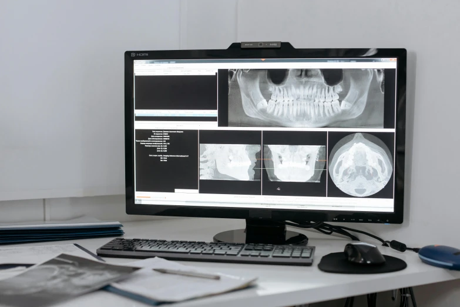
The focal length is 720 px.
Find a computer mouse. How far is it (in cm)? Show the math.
Location: (363, 254)
Edges: (345, 249), (384, 259)
Apparent span = sqrt((384 - 345)^2 + (259 - 249)^2) = 40 px
True span ≈ 7.3 cm
Depth = focal length * true span / apparent span = 720 * 7.3 / 40 = 131.4 cm
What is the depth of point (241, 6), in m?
1.91
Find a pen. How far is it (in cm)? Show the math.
Location: (188, 273)
Edges: (153, 269), (220, 277)
Apparent span = sqrt((220 - 153)^2 + (277 - 269)^2) = 67 px
True span ≈ 11.1 cm
Depth = focal length * true span / apparent span = 720 * 11.1 / 67 = 119.3 cm
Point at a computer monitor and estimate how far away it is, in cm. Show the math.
Location: (265, 134)
Edges: (127, 132), (404, 137)
Apparent span = sqrt((404 - 127)^2 + (137 - 132)^2) = 277 px
True span ≈ 57.6 cm
Depth = focal length * true span / apparent span = 720 * 57.6 / 277 = 149.7 cm
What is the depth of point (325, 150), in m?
1.46
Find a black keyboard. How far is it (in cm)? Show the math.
Location: (210, 252)
Edges: (98, 248), (312, 255)
Apparent span = sqrt((312 - 98)^2 + (255 - 248)^2) = 214 px
True span ≈ 39.7 cm
Depth = focal length * true span / apparent span = 720 * 39.7 / 214 = 133.6 cm
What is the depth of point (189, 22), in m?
1.89
